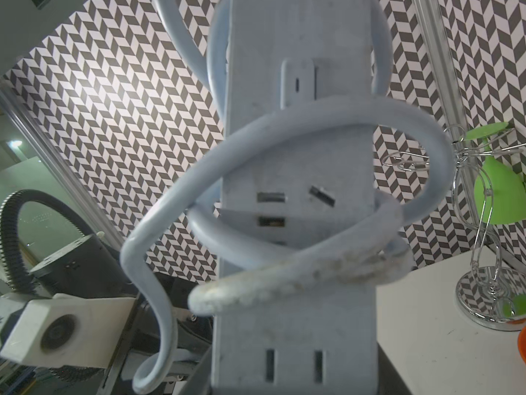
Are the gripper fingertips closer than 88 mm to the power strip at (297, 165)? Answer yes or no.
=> Yes.
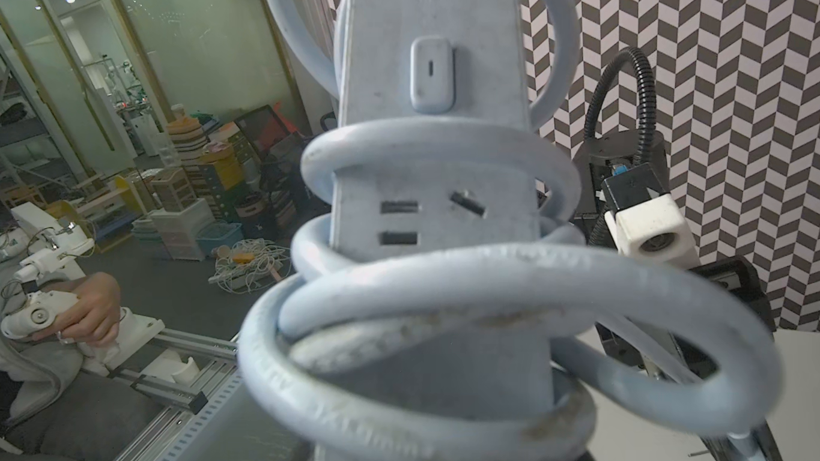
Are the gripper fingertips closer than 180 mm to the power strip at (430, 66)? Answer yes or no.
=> Yes.
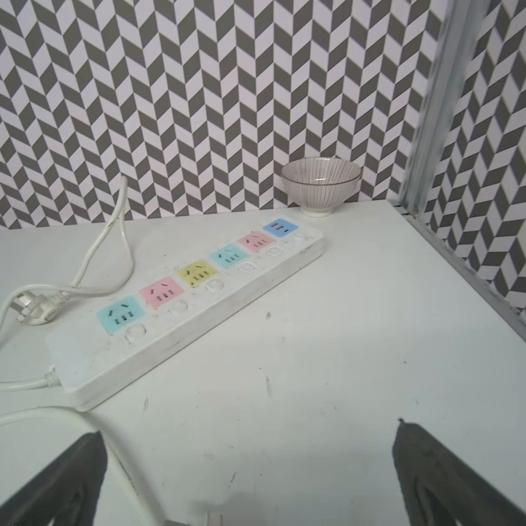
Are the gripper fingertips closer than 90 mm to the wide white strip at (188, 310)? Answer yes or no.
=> No.
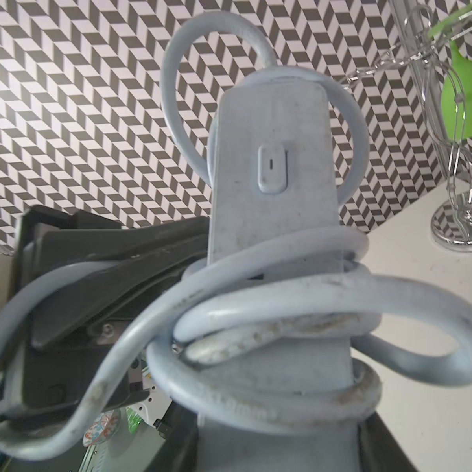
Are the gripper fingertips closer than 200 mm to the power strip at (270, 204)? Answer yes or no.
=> Yes.
